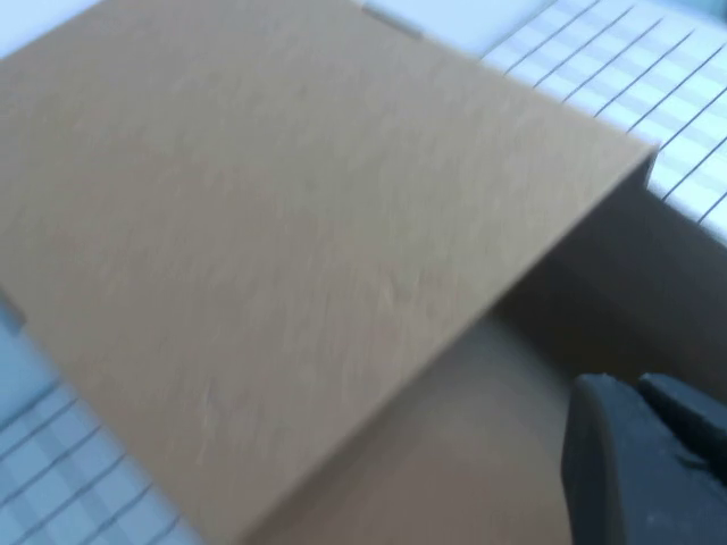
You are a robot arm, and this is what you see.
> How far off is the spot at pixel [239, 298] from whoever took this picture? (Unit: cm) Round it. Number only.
31
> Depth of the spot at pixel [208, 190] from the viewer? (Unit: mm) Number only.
353
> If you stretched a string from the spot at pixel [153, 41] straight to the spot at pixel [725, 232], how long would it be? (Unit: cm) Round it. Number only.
51
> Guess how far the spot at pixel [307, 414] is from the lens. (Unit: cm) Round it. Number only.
28
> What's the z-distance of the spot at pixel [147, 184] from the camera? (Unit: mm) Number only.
361
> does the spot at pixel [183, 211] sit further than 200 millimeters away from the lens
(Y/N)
Y
